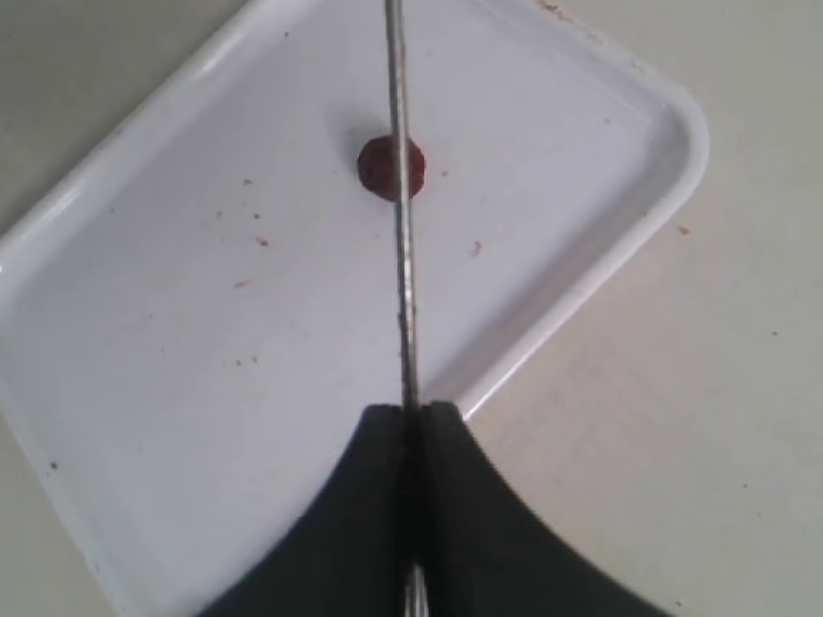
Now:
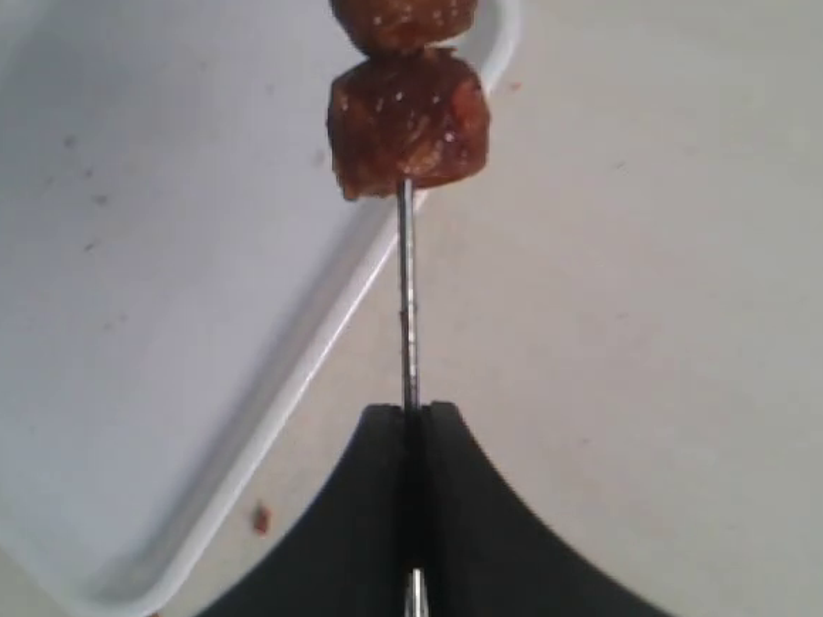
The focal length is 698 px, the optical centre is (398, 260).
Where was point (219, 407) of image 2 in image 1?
[333, 466]
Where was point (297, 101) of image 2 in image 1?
[467, 193]
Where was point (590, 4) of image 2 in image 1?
[775, 166]
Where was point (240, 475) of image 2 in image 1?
hidden
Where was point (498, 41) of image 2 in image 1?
[679, 182]
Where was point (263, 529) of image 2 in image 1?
hidden
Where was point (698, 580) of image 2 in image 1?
out of view
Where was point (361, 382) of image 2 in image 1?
hidden
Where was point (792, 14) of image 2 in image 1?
out of view
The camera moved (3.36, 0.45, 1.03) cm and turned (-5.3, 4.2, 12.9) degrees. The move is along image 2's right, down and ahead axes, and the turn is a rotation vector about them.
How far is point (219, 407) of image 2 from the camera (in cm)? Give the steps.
Match in image 1: (333, 466)
Lens distortion: small
Without the rotation = (333, 466) rotated by (5.3, -4.2, -12.9) degrees = (323, 414)
Parallax in x = 323 - 219 = 104 px
Pixels from centre = 323 - 398 = -75 px
Depth = (focal length × move right - pixels from centre × move ahead) / parallax = (698 × 3.36 - (-75) × 1.03) / 104 = (2345.28 - (-77.25)) / 104 = 2422.53 / 104 = 23.3 cm
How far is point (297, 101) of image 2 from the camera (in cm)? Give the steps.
Match in image 1: (467, 193)
Lens distortion: small
Without the rotation = (467, 193) rotated by (5.3, -4.2, -12.9) degrees = (392, 120)
Parallax in x = 392 - 297 = 95 px
Pixels from centre = 392 - 398 = -6 px
Depth = (focal length × move right - pixels from centre × move ahead) / parallax = (698 × 3.36 - (-6) × 1.03) / 95 = (2345.28 - (-6.18)) / 95 = 2351.46 / 95 = 24.8 cm
